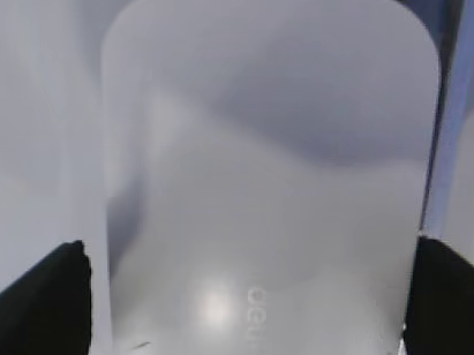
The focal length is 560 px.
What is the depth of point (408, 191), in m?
0.108
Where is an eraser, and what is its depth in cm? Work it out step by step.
Pixel: (265, 214)
Edges: (108, 220), (420, 220)
Span in the image = 420 - 108 = 312 px
True span ≈ 6.1 cm
Distance from the camera = focal length * true span / span in the image = 560 * 6.1 / 312 = 10.9 cm
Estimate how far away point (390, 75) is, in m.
0.102
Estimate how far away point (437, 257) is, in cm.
10.7
